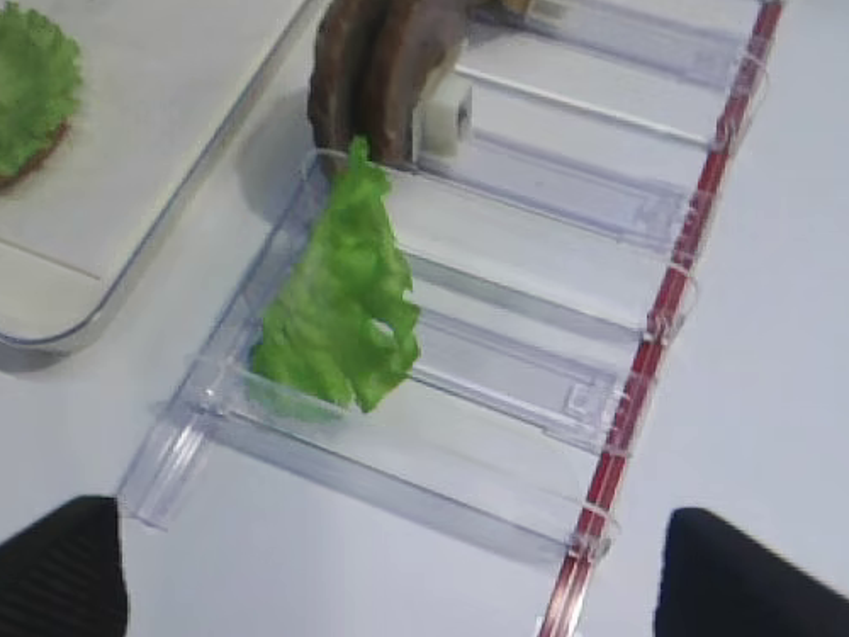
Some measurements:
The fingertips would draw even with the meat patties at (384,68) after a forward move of 0.246 metres.
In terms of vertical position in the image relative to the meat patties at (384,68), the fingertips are further down.
